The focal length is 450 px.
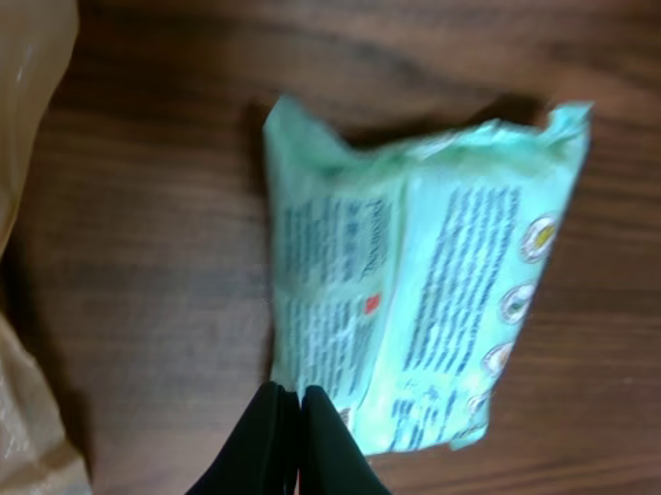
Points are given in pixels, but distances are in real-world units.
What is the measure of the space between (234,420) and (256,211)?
0.082 meters

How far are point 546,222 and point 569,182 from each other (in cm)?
1.1

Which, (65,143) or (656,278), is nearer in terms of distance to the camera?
(65,143)

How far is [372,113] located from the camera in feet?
0.395

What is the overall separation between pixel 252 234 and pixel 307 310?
0.030 m

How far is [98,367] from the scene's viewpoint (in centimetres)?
13.8

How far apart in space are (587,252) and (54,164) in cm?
16.6

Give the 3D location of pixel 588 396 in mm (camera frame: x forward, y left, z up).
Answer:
(194, -107, -62)

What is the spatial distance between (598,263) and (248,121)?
0.420 ft

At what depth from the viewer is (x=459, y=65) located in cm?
12.0

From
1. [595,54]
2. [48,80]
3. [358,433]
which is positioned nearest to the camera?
[48,80]

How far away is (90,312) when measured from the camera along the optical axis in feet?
0.422

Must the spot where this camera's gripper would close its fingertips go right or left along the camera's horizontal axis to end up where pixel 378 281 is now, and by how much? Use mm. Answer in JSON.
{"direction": "right", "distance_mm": 21}

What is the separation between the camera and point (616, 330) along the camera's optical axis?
17.9 centimetres

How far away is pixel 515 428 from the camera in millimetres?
194

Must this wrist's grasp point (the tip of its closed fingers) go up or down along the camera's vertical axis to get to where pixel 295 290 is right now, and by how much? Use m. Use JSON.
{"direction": "up", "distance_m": 0.023}

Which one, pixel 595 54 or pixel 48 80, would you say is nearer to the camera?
pixel 48 80

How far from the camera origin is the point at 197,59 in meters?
0.105

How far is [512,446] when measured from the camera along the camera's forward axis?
200mm

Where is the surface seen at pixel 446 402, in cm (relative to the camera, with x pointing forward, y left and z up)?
(14.3, -3.6, -4.8)

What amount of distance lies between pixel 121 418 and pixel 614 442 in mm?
214

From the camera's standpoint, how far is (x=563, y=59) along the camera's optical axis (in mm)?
125

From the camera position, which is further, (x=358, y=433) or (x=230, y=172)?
(x=358, y=433)

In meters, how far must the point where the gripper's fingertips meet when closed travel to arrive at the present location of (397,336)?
0.044

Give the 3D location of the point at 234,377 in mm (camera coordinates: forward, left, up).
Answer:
(151, 33, -45)

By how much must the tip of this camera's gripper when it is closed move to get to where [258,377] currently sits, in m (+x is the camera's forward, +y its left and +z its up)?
(0.058, 0.016, -0.011)

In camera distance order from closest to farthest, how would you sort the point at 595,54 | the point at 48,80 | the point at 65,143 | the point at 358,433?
the point at 48,80, the point at 65,143, the point at 595,54, the point at 358,433
